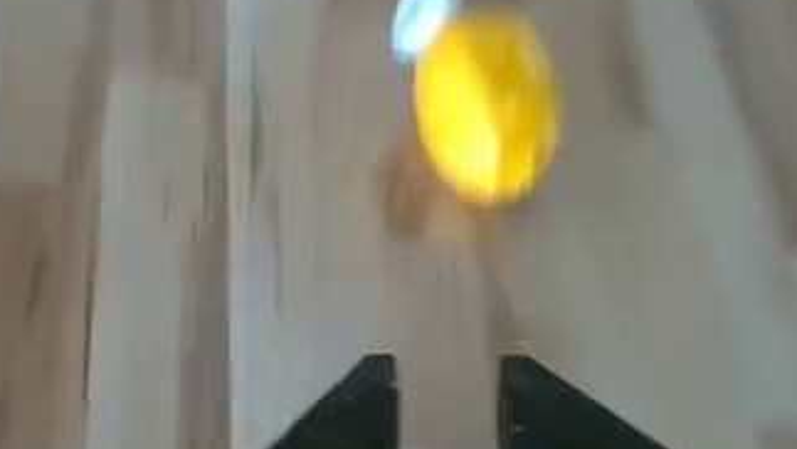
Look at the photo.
offset from gripper axis to the lemon at [484, 75]	right 2.4 centimetres, up 2.1 centimetres
forward gripper travel left to the lemon at [484, 75]	18.3 centimetres
